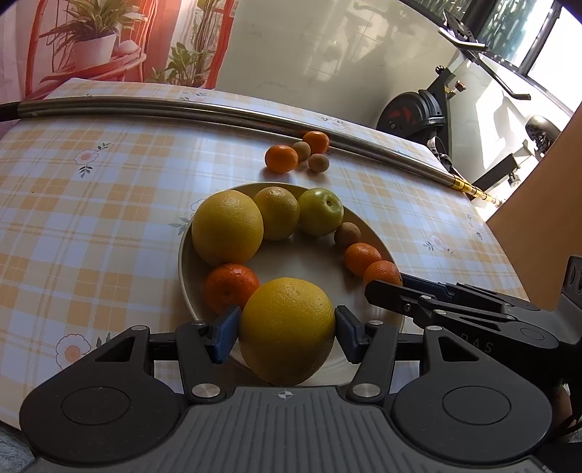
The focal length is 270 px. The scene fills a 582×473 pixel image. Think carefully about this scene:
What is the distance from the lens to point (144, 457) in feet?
0.116

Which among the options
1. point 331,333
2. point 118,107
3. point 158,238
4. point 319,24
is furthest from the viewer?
point 319,24

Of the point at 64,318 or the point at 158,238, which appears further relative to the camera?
the point at 158,238

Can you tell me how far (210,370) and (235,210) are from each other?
132 mm

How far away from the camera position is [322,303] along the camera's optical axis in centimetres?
12.9

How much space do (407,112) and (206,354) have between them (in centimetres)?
146.4

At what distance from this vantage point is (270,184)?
0.266m

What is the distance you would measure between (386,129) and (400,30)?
62.7cm

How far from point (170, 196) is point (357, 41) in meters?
1.450

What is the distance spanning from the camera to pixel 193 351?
7.9 cm

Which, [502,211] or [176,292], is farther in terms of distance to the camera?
[502,211]

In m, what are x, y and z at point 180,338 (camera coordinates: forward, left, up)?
(0.087, 0.037, -0.033)

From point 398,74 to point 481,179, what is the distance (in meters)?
0.900

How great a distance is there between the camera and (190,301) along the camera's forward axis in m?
0.169

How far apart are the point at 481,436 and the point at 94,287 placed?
0.232m

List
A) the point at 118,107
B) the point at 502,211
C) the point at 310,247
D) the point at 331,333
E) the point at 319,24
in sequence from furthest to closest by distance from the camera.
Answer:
the point at 319,24 → the point at 502,211 → the point at 118,107 → the point at 310,247 → the point at 331,333

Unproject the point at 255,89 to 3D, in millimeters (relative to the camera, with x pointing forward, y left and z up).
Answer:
(1289, 164, 846)

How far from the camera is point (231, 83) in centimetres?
122.4

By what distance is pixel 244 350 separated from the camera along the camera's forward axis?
124 mm

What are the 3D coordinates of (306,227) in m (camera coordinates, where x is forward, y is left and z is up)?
(0.252, -0.019, 0.017)

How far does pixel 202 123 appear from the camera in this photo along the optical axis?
35.0 cm

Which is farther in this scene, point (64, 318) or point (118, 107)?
point (118, 107)

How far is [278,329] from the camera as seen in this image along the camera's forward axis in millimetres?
116
